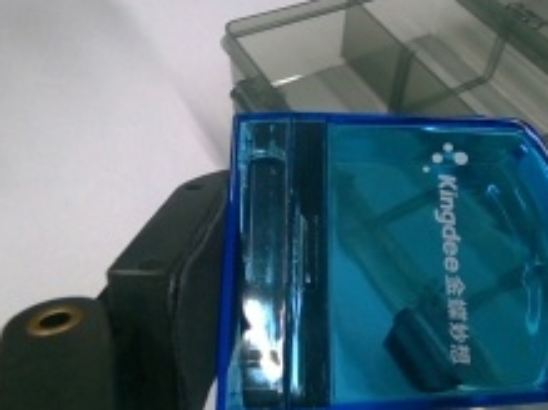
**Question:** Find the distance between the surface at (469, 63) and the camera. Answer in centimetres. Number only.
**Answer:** 28.3

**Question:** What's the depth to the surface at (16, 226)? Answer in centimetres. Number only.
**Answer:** 22.7

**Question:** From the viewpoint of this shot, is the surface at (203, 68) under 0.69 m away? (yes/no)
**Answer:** yes

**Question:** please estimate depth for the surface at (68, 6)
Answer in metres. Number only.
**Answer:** 0.312

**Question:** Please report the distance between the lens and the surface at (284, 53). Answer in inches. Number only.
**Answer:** 10.2

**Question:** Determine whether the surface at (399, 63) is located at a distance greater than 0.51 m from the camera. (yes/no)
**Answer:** no

